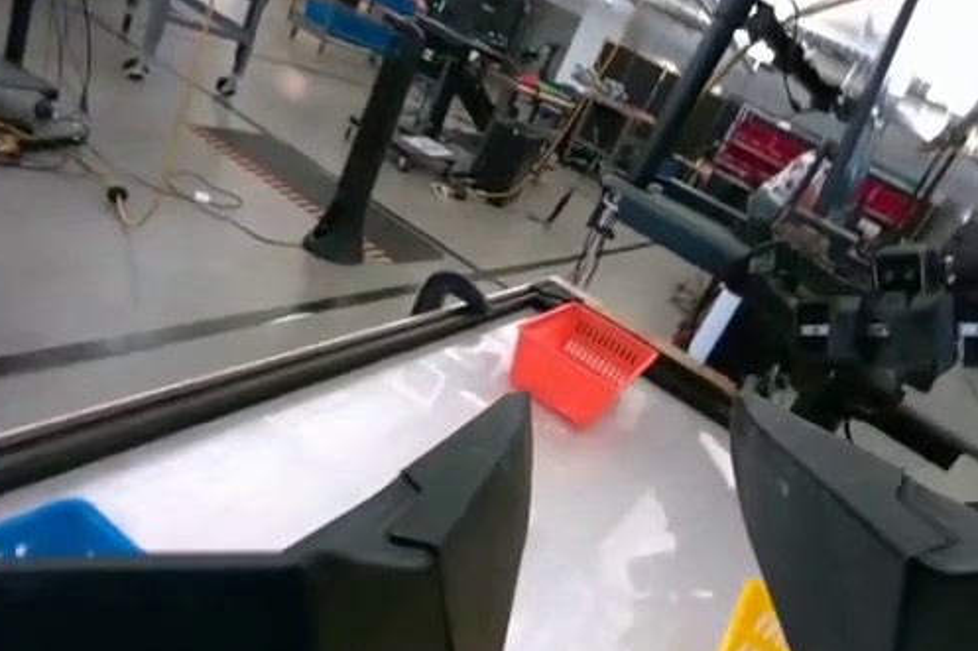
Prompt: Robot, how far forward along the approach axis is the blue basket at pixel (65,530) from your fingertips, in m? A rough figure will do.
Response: 0.10 m.

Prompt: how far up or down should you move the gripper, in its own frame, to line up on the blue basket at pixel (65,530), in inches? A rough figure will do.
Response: Down by 4 in.

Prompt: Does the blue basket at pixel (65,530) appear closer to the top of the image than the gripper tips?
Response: No.

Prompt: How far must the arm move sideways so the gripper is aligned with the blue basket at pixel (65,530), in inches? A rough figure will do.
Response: Left by 8 in.

